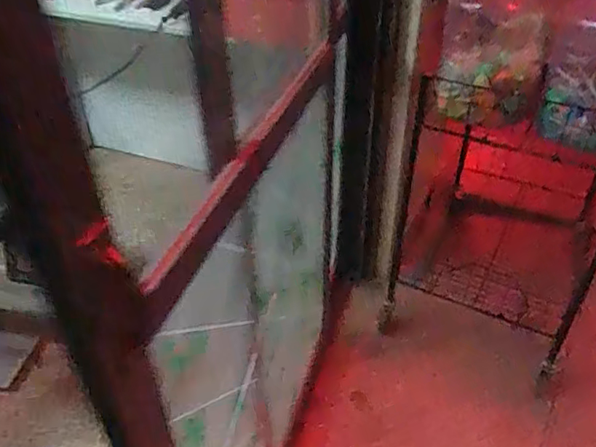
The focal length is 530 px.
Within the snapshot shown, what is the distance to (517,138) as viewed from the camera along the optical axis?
1232 mm

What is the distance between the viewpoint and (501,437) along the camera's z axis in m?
1.38

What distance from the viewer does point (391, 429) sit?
4.610 feet

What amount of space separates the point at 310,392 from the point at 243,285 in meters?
0.74

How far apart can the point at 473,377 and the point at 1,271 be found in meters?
1.57

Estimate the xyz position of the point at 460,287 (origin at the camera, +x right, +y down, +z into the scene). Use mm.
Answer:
(488, 194, 1583)

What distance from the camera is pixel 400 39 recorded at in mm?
1329

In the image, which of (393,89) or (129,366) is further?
(393,89)

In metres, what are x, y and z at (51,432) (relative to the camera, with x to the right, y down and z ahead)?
(-0.632, 0.537, 1.390)

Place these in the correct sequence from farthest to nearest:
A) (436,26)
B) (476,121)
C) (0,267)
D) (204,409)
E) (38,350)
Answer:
1. (0,267)
2. (38,350)
3. (436,26)
4. (476,121)
5. (204,409)

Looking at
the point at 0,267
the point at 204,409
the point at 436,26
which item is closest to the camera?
the point at 204,409

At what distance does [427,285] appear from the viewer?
1618 millimetres

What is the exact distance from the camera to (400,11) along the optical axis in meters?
1.23

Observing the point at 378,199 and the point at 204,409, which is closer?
the point at 204,409

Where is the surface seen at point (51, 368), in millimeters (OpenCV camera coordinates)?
(-690, 405, 1517)

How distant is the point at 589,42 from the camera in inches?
44.27

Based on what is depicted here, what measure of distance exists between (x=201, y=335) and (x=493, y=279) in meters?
1.10

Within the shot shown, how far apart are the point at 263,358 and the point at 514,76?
2.764 ft

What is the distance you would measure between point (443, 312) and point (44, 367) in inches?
45.57

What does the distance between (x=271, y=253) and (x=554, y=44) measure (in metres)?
0.86

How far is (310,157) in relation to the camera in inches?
45.36

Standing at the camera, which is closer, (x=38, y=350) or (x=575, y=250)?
(x=38, y=350)

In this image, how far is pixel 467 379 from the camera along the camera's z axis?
1494 mm
